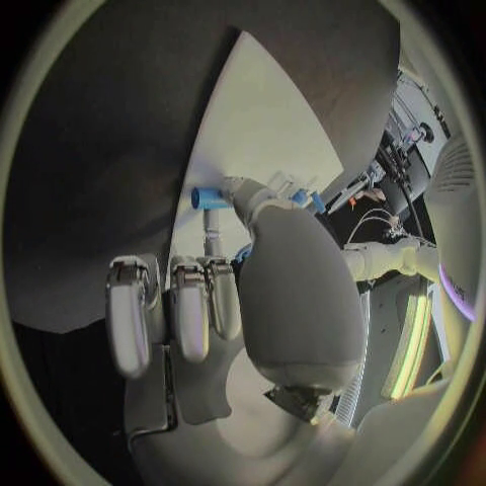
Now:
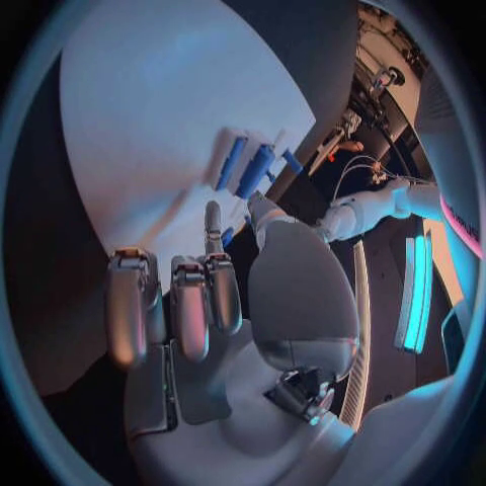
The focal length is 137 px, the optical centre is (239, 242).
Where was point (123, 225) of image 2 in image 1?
[192, 214]
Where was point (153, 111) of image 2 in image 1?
[245, 151]
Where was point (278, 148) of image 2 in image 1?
[310, 190]
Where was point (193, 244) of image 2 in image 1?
[224, 247]
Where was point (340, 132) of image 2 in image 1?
[365, 178]
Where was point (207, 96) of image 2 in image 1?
[276, 150]
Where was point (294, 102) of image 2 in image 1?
[328, 158]
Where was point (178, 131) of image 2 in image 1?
[253, 166]
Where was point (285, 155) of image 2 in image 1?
[312, 195]
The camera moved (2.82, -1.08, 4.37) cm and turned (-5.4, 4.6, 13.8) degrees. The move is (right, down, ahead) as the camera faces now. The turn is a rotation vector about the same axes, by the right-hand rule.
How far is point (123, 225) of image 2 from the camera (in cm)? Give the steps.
Same point in image 1: (192, 214)
Lens distortion: too large to triangulate
Depth: about 8.5 cm
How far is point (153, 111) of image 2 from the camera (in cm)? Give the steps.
Same point in image 1: (245, 151)
Lens distortion: too large to triangulate
Depth: about 5.2 cm
